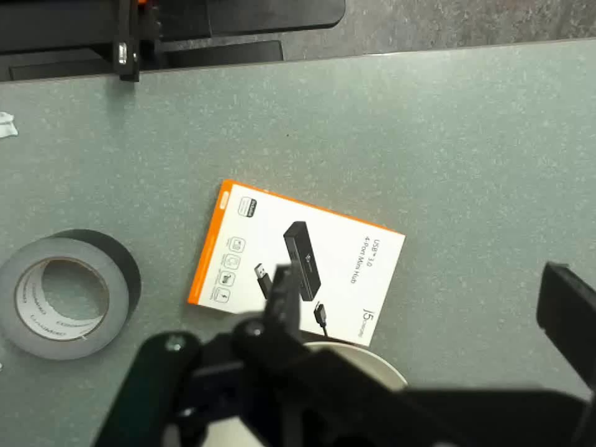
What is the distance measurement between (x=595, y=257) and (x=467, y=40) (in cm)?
90.9

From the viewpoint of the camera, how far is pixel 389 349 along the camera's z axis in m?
0.531

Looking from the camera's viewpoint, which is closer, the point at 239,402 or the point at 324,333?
the point at 239,402

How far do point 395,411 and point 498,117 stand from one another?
19.70 inches

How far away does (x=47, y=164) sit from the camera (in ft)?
1.544

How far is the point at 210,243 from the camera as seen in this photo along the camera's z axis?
45.1 centimetres

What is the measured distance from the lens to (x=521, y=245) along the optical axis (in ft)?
1.736

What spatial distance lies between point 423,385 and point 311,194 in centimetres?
27.1

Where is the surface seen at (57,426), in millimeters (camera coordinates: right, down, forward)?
(-257, 218, 508)

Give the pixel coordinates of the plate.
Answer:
[365, 359]

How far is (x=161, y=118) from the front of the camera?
474mm

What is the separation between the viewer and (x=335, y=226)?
459mm

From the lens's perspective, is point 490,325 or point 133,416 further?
point 490,325

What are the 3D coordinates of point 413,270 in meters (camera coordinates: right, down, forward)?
(0.135, 0.055, 0.520)

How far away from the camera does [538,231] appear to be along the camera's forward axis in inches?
20.82

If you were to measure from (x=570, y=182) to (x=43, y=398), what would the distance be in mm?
638

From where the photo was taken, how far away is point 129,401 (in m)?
0.092

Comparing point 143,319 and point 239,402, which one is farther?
point 143,319
